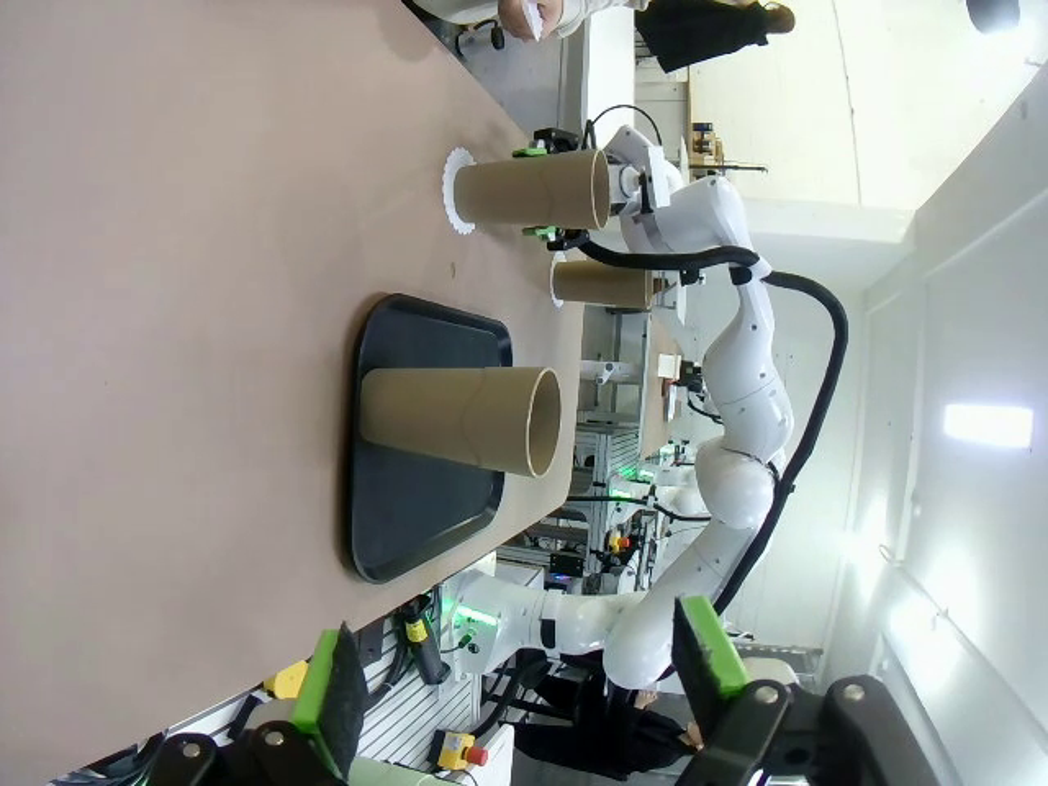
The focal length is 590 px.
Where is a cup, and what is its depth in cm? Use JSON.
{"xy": [493, 418], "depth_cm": 42.7}
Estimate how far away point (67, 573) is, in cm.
23.9
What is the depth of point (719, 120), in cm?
367.4
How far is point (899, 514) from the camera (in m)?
3.410
